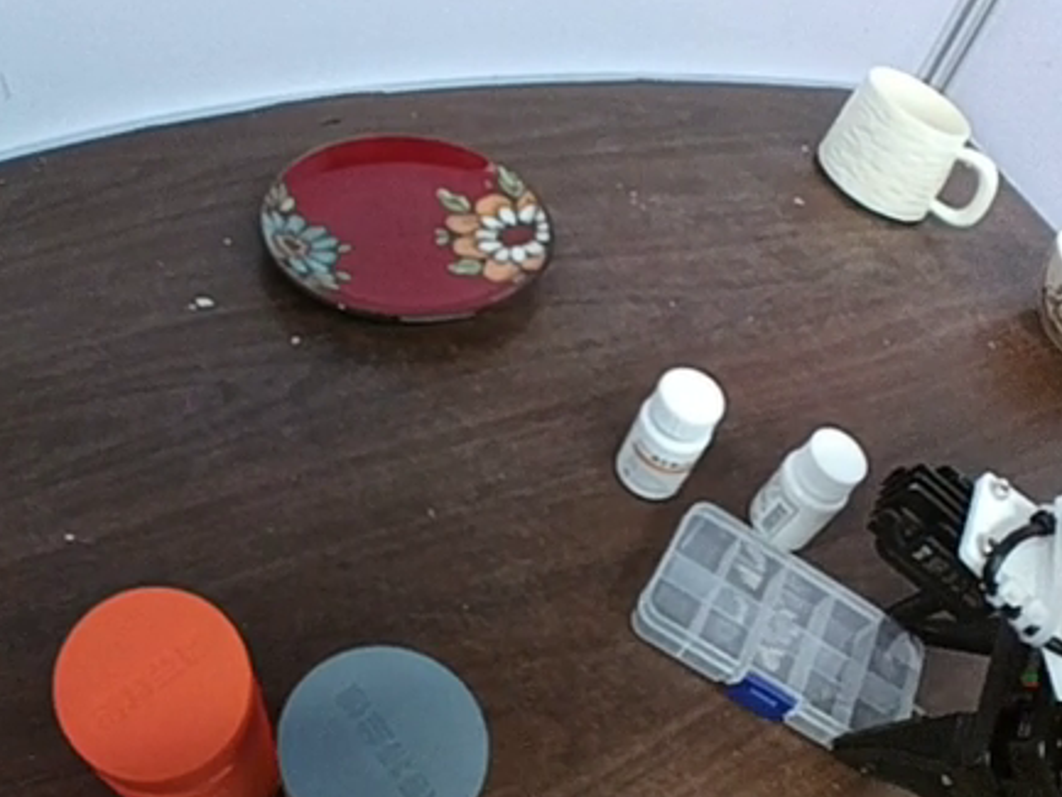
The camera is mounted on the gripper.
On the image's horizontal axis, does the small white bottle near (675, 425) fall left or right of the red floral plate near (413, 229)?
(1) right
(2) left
1
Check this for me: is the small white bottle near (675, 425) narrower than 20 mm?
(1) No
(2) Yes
1
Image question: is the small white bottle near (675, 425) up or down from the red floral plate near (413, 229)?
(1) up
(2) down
2
